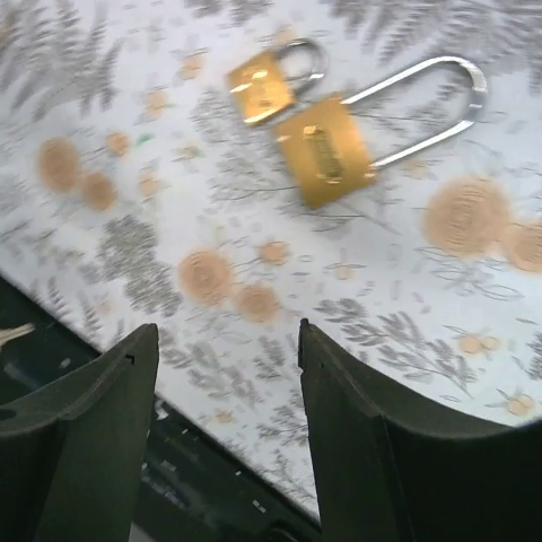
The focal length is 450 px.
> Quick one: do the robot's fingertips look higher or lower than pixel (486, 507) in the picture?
higher
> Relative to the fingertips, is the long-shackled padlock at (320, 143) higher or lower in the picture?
higher
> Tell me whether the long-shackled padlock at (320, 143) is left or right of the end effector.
right
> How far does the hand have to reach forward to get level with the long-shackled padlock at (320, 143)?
about 14.7 cm
